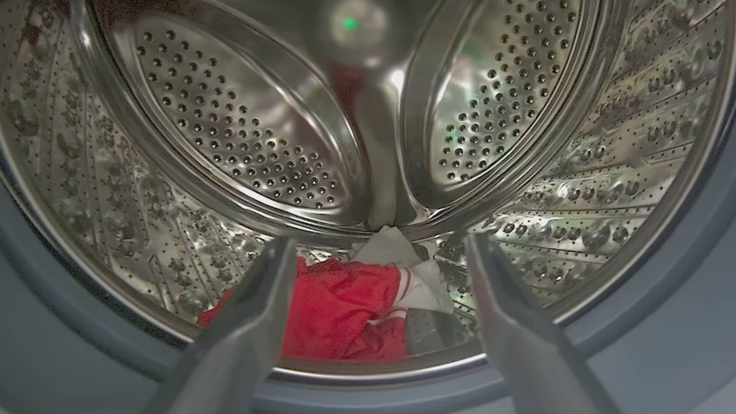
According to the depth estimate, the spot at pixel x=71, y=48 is 16.3 inches from the camera.
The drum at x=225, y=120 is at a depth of 20.2 inches.
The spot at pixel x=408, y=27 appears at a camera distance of 17.8 inches.
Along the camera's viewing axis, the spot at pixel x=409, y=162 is 20.8 inches out.
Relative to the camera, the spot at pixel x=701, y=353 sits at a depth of 6.5 inches.
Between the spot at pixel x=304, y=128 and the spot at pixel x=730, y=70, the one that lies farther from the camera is the spot at pixel x=304, y=128.
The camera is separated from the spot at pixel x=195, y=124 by 20.2 inches.
